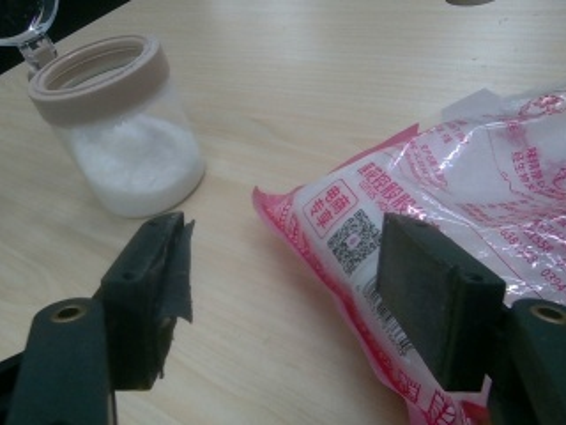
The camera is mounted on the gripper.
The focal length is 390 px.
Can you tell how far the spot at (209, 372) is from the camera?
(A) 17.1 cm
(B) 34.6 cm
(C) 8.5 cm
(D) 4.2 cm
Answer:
(A) 17.1 cm
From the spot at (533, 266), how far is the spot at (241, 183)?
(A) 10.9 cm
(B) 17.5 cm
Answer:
(B) 17.5 cm
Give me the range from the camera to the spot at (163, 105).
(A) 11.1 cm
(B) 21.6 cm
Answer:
(B) 21.6 cm
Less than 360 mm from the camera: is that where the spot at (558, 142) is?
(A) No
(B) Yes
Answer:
(B) Yes
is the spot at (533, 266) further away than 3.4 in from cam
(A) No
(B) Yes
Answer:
(B) Yes
